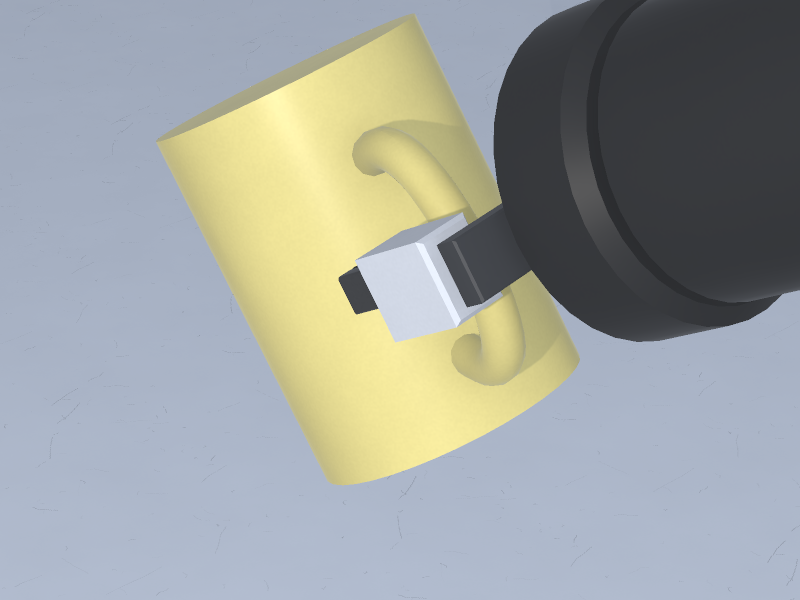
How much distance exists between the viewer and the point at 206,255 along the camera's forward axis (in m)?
1.257

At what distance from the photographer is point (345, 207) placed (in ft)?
1.771

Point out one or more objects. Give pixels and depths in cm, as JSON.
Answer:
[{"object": "mug", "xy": [328, 203], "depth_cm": 54.0}]

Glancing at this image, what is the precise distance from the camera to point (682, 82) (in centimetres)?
44.6

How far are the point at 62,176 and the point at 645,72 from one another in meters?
0.941

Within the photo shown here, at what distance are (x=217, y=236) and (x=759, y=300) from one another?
13.8 cm

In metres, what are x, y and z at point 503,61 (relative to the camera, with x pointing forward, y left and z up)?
(1.559, -0.069, 0.159)

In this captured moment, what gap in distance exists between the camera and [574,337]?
1164mm

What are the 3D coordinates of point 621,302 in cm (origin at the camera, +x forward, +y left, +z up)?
(47.7, -4.5, -0.1)

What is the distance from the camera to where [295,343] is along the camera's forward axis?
55.5 cm

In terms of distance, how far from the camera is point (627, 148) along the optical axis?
1.501 ft

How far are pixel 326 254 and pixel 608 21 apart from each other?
100 millimetres

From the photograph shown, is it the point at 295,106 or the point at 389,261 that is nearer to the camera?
the point at 389,261

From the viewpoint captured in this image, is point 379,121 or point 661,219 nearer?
point 661,219

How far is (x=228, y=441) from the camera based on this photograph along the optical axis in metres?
1.061

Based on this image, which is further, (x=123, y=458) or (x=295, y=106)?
(x=123, y=458)

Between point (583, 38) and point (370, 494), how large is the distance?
56.2 centimetres

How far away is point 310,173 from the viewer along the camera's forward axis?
539 millimetres
